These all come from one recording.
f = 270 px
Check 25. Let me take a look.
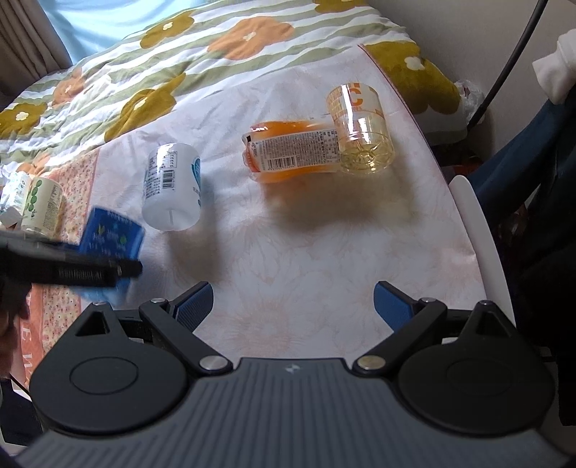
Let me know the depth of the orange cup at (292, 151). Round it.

23 centimeters.

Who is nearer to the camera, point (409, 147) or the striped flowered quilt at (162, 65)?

Point (409, 147) is closer to the camera.

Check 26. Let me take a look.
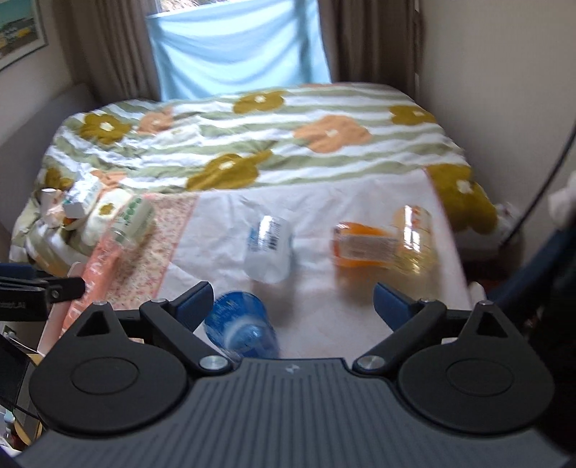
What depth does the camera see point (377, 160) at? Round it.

I'd say 75 centimeters.

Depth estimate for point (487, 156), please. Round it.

About 80 centimeters.

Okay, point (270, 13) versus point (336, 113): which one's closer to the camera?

Going with point (336, 113).

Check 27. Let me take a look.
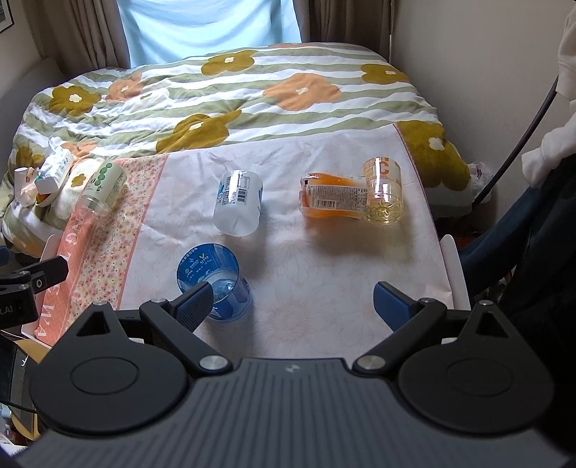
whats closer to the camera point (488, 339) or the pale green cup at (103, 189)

Point (488, 339), it seems.

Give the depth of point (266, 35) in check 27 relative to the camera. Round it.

Approximately 136 centimeters.

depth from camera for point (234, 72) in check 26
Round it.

Roughly 149 centimeters from the viewpoint.

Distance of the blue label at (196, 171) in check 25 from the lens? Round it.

Maybe 25 centimeters.

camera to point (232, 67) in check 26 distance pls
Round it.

Estimated at 147 centimeters.

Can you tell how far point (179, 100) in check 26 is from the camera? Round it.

Around 131 centimeters.

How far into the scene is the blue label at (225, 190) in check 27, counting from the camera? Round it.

Somewhere near 34 centimeters.

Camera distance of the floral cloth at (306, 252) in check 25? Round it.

Maybe 24 centimeters.

